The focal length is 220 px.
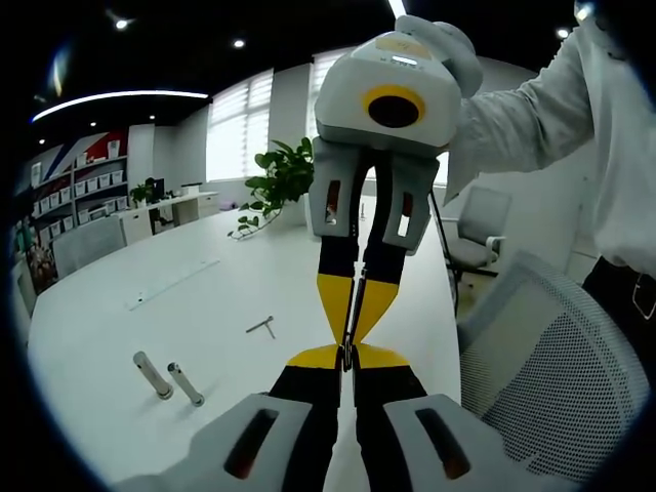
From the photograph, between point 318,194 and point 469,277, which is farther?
point 469,277

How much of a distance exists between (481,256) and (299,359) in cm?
155.7

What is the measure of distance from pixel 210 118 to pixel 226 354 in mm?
4513

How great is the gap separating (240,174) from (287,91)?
150.1cm

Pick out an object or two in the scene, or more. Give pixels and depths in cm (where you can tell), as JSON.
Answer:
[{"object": "loose cotter pin", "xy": [263, 323], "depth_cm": 30.6}, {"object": "thin cotter pin", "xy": [347, 355]}]

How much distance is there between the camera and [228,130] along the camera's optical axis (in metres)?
2.914

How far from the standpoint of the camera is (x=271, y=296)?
37.9cm

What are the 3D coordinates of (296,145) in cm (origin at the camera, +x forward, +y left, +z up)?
(249.2, 60.7, 133.3)

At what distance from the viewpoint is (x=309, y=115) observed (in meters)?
2.316

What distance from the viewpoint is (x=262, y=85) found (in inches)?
96.82

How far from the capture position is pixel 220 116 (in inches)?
114.24

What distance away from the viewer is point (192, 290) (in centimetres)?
36.8

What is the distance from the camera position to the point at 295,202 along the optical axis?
2.547 ft

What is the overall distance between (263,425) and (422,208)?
0.431 feet

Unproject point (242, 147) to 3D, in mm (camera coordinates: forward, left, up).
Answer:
(2888, 1619, 1625)

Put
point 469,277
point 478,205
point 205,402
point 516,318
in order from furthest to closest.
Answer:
point 469,277 → point 478,205 → point 516,318 → point 205,402

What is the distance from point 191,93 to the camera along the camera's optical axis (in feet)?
7.550

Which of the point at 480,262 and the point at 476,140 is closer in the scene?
the point at 476,140
